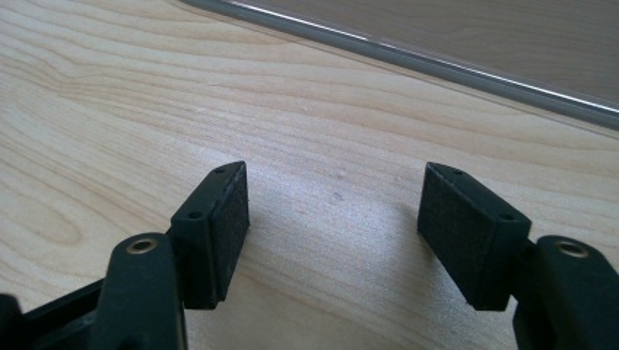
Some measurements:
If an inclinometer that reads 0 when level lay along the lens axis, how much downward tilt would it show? 61°
